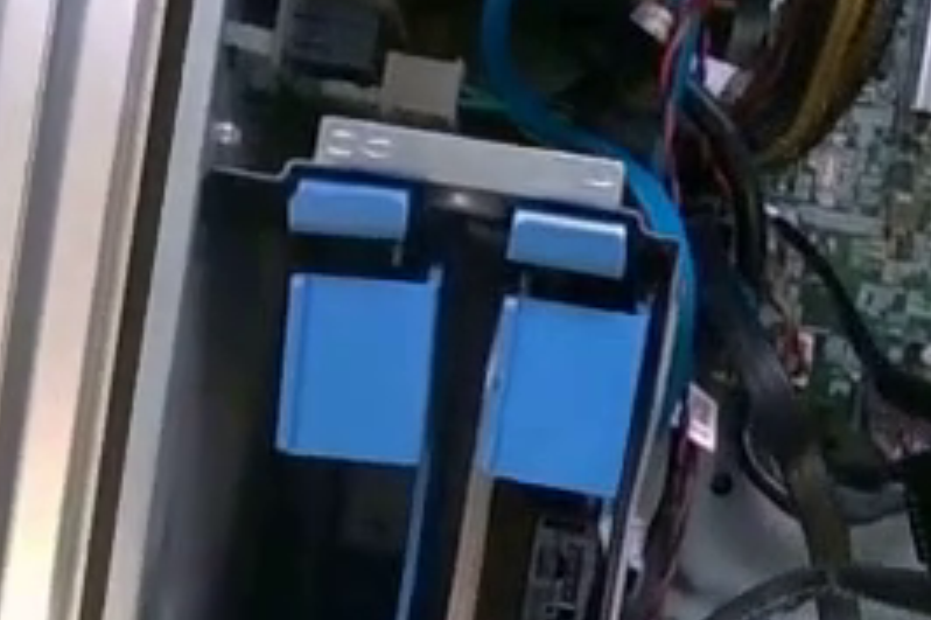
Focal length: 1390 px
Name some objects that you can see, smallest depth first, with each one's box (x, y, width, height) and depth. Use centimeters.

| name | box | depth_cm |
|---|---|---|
| black cable | [679, 95, 91, 199] | 25.0 |
| black cable | [735, 410, 171, 119] | 32.5 |

